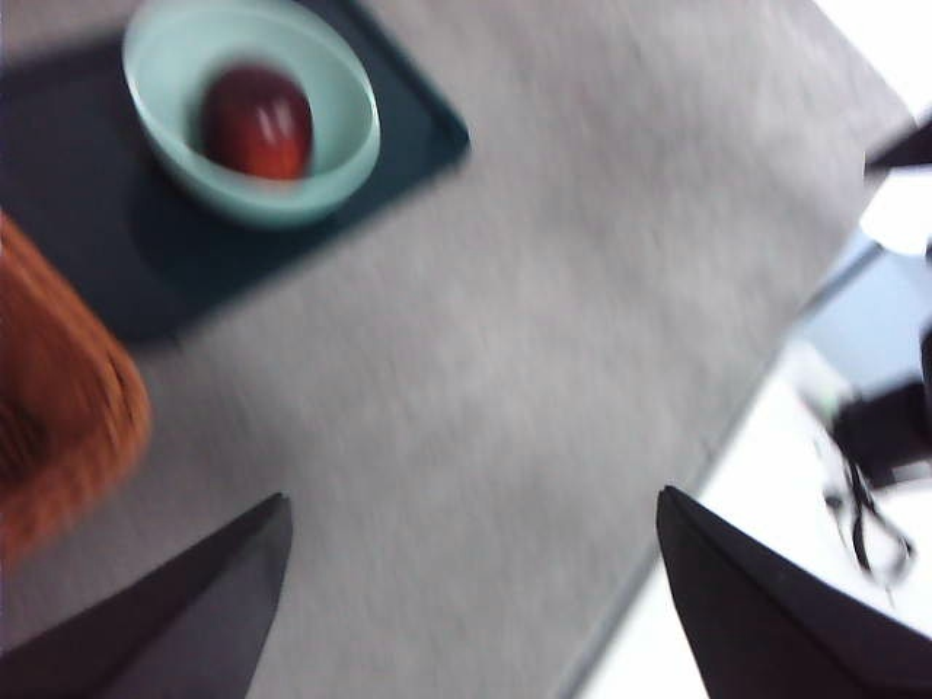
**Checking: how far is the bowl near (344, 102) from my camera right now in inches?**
15.2 inches

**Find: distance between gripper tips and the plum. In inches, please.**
11.1 inches

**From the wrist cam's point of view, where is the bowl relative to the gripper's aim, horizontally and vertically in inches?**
left 3.1 inches, up 2.8 inches

